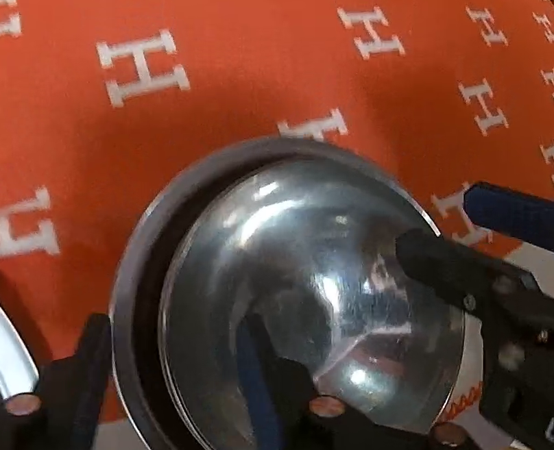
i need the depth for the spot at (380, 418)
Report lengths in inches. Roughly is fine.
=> roughly 6 inches
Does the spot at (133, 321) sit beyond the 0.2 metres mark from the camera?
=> no
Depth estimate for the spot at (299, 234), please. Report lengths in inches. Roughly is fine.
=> roughly 6 inches
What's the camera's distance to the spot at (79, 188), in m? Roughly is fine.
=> roughly 0.19 metres
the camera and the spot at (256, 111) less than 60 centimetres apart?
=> yes
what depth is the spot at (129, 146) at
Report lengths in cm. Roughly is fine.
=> roughly 20 centimetres
